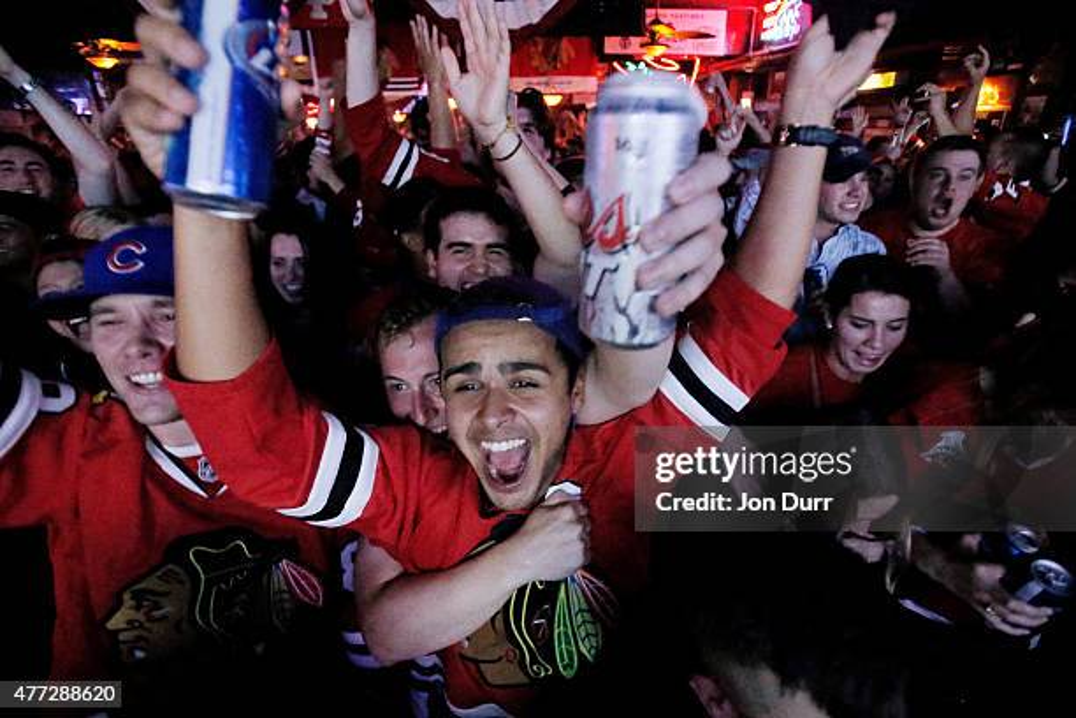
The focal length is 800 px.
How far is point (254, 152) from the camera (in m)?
0.42
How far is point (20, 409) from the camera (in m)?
0.68
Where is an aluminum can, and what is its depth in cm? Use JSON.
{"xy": [632, 199], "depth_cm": 45.4}
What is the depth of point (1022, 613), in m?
0.62
